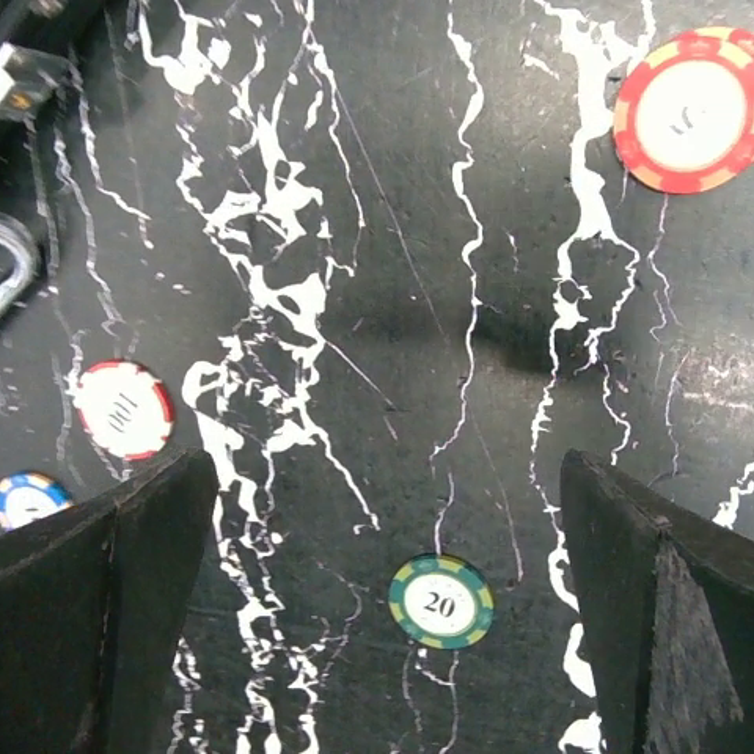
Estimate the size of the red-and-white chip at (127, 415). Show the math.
True size ≈ 4.0 cm
Edge pixels: (101, 362), (148, 456)
Size in pixels = √((148 − 101)² + (456 − 362)²) = 105 px
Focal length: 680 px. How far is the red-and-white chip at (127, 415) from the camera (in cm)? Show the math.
Distance = focal length × true size ÷ size in pixels = 680 × 4.0 ÷ 105 = 25.9 cm
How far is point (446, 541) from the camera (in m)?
0.25
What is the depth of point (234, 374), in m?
0.25
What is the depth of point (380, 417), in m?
0.24
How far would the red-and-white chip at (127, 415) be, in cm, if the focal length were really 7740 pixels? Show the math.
Distance = focal length × true size ÷ size in pixels = 7740 × 4.0 ÷ 105 = 294.9 cm
